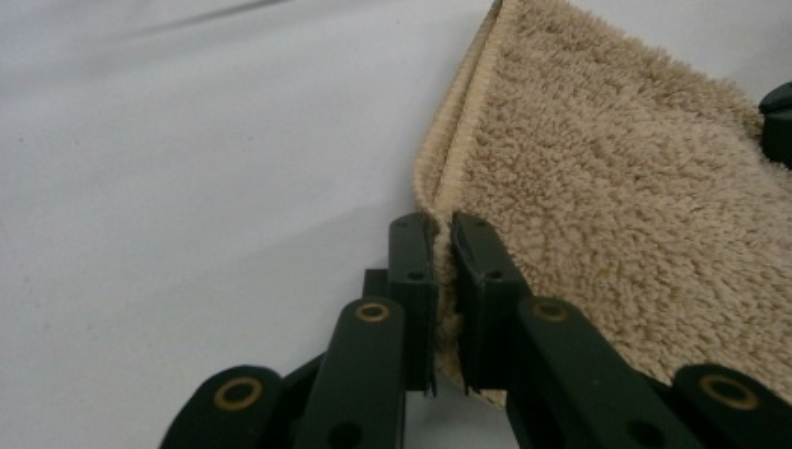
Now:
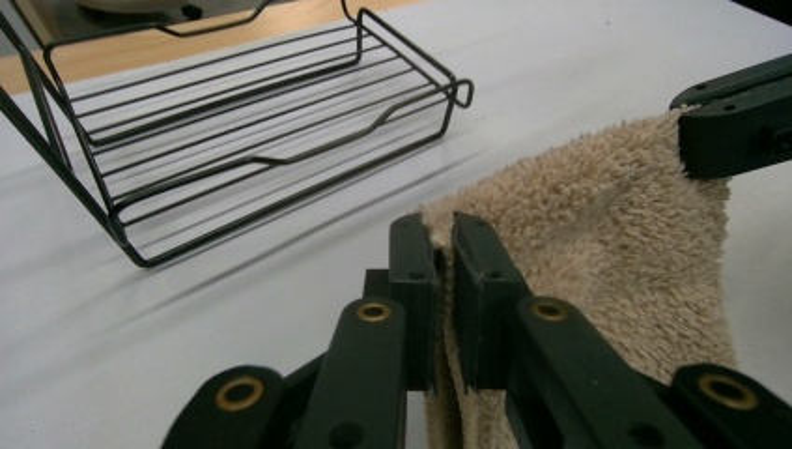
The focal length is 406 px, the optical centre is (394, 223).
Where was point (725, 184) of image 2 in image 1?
moved
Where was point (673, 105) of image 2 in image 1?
moved
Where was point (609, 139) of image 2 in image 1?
moved
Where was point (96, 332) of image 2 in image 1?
[96, 40]
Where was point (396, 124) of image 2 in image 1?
out of view
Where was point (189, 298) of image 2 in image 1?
[224, 21]
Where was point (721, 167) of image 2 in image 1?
moved
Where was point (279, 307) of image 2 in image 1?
[346, 52]
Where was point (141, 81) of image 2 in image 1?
out of view
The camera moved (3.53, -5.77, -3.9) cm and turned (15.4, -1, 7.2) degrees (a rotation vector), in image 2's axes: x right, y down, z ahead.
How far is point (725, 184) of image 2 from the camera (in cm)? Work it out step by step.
In image 1: it moved, so can't triangulate
Depth ≈ 12.7 cm
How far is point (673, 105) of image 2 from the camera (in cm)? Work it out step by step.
In image 1: it moved, so can't triangulate
Depth ≈ 12.1 cm
